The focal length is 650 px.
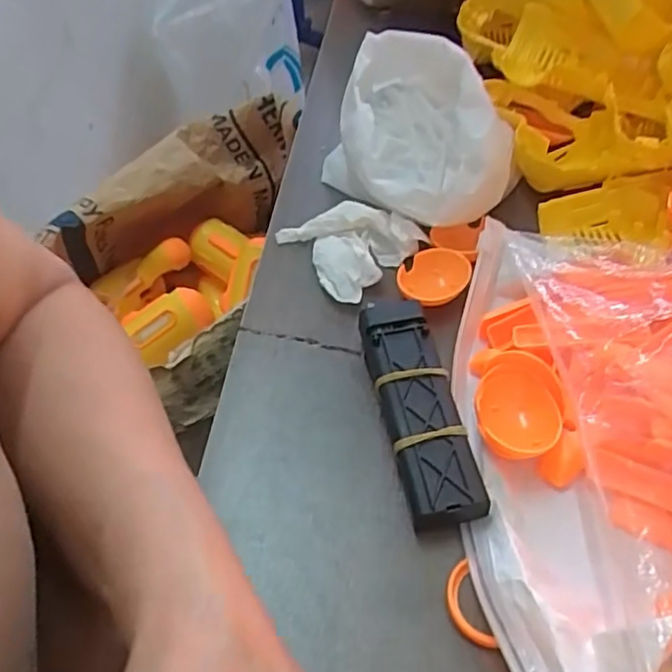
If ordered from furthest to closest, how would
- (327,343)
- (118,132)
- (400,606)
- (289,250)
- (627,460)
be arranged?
1. (118,132)
2. (289,250)
3. (327,343)
4. (627,460)
5. (400,606)

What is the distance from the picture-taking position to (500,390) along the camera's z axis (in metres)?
0.301

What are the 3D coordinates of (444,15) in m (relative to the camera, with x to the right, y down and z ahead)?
(0.104, -0.306, 0.621)

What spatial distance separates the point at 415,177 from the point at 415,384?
14.0 cm

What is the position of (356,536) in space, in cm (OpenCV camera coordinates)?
(0.9, 8.3, 27.0)

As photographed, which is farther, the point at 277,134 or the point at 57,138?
the point at 57,138

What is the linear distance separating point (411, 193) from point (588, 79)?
0.535 feet

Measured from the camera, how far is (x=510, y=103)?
18.46 inches

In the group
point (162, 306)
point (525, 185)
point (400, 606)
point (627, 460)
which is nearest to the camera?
point (400, 606)

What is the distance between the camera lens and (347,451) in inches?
11.84

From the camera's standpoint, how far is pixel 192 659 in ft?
0.513

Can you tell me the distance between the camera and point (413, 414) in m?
0.288

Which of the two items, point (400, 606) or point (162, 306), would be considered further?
point (162, 306)

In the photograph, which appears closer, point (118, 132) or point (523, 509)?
point (523, 509)

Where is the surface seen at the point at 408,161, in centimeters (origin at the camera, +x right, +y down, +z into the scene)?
(4.3, -10.3, 38.3)

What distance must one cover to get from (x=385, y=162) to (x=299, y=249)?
0.236ft

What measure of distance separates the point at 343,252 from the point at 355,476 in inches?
5.30

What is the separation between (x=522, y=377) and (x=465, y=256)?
3.59 inches

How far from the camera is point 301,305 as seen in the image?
36.0 cm

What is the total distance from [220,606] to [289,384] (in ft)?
0.522

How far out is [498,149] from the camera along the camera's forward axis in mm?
372

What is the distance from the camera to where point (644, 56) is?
42.4cm

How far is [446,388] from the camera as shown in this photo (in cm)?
29.9
